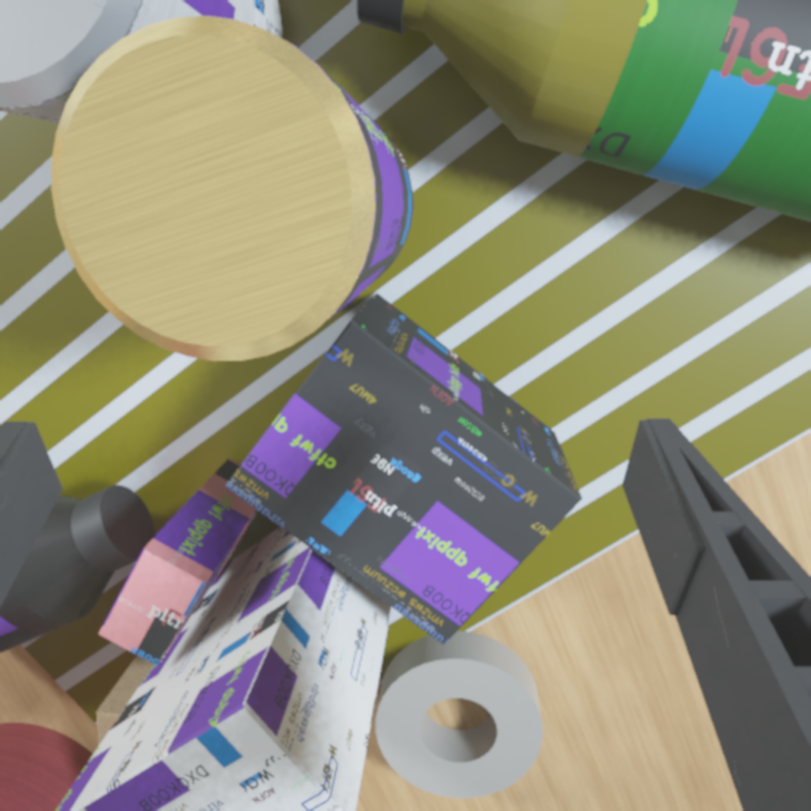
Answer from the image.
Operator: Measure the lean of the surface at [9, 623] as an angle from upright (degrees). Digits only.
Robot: 65
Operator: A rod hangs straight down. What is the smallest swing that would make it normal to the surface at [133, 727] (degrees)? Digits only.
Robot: 90
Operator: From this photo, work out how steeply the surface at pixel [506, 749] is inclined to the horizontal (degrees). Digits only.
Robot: 0
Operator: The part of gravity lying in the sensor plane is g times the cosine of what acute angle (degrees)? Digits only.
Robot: 74
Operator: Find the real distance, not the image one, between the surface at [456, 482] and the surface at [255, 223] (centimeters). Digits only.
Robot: 10.3
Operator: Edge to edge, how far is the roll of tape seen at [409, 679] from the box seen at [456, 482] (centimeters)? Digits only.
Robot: 3.8
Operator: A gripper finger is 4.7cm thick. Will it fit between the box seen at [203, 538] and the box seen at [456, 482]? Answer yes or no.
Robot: No
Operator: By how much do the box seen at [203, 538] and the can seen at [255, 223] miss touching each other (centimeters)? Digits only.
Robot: 7.4
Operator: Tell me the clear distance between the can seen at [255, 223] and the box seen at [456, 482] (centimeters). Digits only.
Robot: 0.4
